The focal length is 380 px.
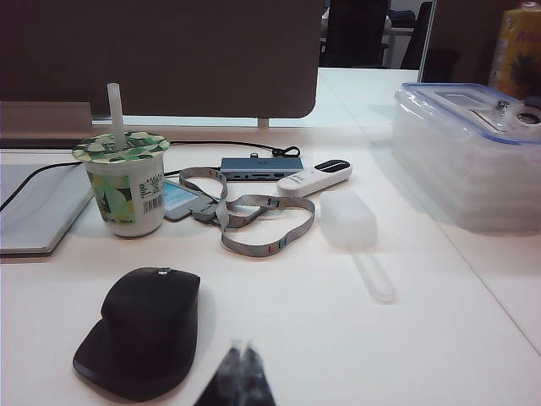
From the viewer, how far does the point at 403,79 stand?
1.302m

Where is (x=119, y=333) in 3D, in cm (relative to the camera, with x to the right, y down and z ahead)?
(-10.2, 8.7, 25.4)

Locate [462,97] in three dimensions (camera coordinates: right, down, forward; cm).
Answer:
(27.2, -15.1, 56.2)

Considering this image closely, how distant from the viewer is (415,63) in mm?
2382

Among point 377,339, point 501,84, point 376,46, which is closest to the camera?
point 377,339

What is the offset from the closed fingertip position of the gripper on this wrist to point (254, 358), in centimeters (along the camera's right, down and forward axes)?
(-0.6, 7.7, 18.6)

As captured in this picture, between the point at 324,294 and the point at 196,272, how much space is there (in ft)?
0.402

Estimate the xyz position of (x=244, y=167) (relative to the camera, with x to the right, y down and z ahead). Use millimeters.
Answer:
(-45, -51, 559)

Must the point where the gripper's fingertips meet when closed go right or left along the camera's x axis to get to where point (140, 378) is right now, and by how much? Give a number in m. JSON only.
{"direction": "left", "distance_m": 0.076}

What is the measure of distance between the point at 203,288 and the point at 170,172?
27.3cm

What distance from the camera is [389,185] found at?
0.555 metres

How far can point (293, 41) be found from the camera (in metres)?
0.699

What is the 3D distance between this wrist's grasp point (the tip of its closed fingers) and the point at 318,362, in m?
0.207

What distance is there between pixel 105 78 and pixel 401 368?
68.6 cm

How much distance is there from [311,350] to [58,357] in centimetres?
18.4

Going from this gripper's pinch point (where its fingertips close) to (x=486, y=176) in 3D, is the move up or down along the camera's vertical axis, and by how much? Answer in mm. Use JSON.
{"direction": "up", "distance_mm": 65}

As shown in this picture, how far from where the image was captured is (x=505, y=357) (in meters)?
0.291

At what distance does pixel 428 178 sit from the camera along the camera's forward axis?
1.750 feet

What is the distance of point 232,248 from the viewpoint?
0.399 m

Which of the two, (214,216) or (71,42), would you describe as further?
(71,42)

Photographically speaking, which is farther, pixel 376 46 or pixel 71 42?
pixel 376 46

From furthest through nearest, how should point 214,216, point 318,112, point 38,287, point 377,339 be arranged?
1. point 318,112
2. point 214,216
3. point 38,287
4. point 377,339

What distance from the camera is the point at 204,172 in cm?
56.0

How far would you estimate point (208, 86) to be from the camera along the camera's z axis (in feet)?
2.386

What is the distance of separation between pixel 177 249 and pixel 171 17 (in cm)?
46.4

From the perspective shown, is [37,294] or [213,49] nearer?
[37,294]

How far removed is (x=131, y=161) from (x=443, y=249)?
33.3cm
